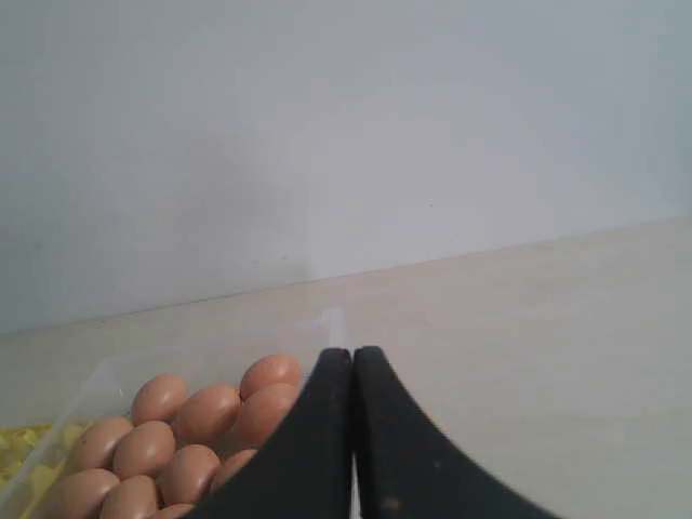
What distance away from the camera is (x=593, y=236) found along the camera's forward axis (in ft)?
2.307

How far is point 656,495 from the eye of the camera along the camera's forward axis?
34.2 cm

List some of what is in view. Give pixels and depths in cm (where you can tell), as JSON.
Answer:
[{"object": "clear box", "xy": [332, 321]}, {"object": "eggs", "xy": [207, 410], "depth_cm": 44.1}]

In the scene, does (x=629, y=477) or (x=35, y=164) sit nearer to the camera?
(x=629, y=477)

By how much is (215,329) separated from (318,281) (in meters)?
0.150

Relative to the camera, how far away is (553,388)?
452 millimetres

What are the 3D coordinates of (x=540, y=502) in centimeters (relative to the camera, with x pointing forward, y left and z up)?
(35.3, -12.9, -17.3)

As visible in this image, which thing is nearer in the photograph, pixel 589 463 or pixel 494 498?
pixel 494 498

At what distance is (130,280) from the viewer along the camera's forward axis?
2.402ft

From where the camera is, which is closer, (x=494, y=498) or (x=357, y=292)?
(x=494, y=498)

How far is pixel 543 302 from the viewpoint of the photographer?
580 mm

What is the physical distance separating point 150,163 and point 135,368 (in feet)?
0.863

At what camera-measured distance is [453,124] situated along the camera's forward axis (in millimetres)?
638

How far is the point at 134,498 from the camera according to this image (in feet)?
1.199

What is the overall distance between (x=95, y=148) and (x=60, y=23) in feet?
0.466

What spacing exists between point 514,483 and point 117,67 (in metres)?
0.577

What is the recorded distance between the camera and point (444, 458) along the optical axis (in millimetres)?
74

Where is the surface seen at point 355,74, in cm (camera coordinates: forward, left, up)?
(61.4, -1.3, 18.9)
